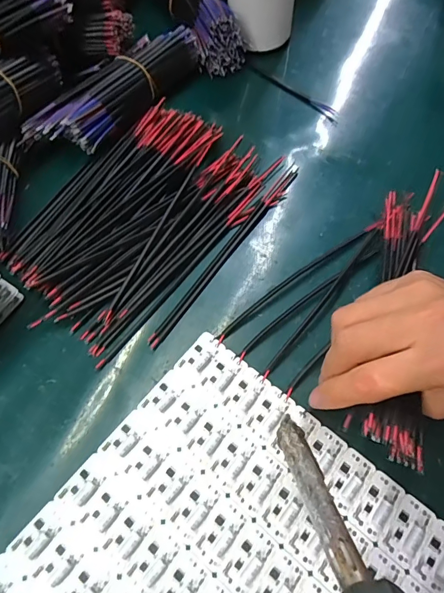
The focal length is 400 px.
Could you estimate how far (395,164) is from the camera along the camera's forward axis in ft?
1.140

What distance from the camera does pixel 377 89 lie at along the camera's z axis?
1.252ft

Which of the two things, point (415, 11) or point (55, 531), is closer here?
point (55, 531)

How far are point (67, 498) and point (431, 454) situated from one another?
223mm

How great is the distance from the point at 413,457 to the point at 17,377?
9.83 inches

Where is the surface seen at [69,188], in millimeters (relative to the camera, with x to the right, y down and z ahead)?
(-131, -92, 347)

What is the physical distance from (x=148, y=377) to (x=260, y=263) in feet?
0.388

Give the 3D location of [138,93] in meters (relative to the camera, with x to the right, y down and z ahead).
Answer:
(-0.075, -0.181, 0.362)

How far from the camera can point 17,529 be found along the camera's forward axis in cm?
23.7

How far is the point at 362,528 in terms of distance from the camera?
0.232m

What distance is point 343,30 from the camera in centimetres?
42.0

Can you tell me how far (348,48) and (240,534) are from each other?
441mm

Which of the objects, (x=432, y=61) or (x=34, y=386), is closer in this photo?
(x=34, y=386)

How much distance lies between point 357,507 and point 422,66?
399 mm

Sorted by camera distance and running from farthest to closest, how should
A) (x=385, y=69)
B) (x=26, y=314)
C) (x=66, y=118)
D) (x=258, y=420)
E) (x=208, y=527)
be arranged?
(x=385, y=69) > (x=66, y=118) > (x=26, y=314) > (x=258, y=420) > (x=208, y=527)

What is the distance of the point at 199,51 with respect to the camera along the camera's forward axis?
14.88 inches

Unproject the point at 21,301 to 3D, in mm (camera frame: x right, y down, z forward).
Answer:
(-149, 4, 302)

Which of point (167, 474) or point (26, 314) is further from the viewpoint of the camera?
point (26, 314)

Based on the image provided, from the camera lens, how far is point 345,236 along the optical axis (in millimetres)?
317

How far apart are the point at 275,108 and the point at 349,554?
0.354 meters

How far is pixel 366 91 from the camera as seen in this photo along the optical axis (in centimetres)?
38.0

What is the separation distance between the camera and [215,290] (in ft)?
0.994

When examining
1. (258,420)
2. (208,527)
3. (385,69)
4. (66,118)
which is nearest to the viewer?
(208,527)
